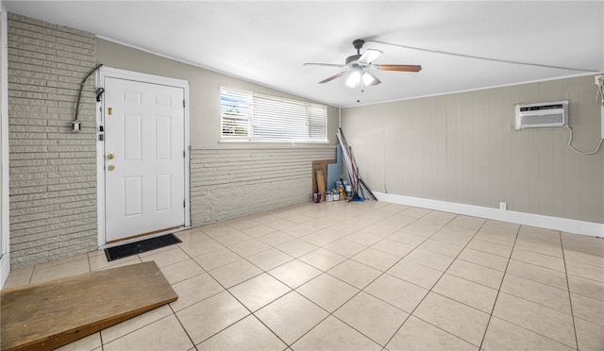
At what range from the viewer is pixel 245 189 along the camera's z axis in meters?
4.85

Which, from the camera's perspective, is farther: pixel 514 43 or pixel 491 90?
pixel 491 90

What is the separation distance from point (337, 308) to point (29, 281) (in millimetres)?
3031

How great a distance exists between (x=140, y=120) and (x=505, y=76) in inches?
219

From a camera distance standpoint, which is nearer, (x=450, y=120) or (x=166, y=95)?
(x=166, y=95)

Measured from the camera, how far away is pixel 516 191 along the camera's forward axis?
4352 mm

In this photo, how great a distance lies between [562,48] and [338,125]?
4457mm

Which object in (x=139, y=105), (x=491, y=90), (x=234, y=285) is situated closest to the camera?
(x=234, y=285)

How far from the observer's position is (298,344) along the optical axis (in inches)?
66.6

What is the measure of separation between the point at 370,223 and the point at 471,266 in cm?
177

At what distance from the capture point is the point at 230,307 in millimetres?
2107

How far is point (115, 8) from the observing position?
8.67ft

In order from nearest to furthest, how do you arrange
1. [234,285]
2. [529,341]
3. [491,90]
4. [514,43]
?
[529,341], [234,285], [514,43], [491,90]

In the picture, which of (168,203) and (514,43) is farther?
(168,203)

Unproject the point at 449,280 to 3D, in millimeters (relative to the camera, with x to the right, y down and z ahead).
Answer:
(1459, 1039, 2500)

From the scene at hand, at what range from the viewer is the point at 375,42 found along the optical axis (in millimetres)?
3027

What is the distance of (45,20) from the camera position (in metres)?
2.86

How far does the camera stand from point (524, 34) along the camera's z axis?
2.67 m

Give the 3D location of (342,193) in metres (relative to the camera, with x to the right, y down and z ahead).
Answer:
(1.02, 0.47, 6.46)

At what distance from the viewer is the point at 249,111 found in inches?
194

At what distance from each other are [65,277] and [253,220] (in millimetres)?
2568

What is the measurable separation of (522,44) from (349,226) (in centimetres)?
321

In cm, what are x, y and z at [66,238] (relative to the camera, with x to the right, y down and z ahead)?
(-285, 76, 306)
